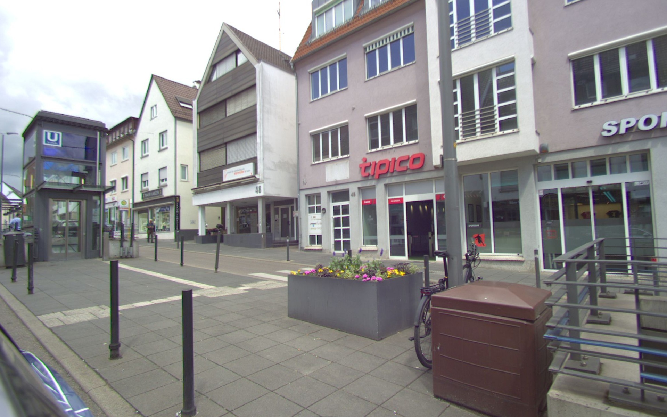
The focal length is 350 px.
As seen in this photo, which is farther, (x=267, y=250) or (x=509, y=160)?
(x=267, y=250)

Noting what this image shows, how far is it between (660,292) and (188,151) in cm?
2759

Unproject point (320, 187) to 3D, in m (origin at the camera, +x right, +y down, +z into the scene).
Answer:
(-0.35, -0.91, 16.28)

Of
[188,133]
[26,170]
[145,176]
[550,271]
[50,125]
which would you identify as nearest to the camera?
[550,271]

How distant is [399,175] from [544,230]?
17.0 feet

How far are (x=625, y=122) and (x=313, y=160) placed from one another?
1152 centimetres

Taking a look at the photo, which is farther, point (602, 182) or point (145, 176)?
point (145, 176)

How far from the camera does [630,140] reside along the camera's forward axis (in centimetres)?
905

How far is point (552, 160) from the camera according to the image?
10151mm

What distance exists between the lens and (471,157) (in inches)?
430

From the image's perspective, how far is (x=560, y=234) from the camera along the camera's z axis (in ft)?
33.7

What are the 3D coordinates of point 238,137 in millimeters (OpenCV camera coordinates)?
(-5433, -4094, 20936)

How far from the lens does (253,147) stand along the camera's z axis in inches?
794

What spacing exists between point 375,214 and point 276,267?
5.59m

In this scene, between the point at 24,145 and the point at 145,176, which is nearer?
the point at 24,145

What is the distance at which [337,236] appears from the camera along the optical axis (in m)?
15.9

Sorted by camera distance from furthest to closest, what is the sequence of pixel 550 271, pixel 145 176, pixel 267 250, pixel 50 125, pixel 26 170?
pixel 145 176 > pixel 267 250 > pixel 26 170 > pixel 50 125 > pixel 550 271

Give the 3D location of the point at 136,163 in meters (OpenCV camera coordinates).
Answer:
(-17.21, -3.86, 31.12)

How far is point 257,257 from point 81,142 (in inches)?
355

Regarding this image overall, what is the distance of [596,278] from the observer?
9.14m

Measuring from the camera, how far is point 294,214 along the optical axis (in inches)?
836

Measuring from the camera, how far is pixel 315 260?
13663 mm

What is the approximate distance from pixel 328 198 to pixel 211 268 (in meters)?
6.40
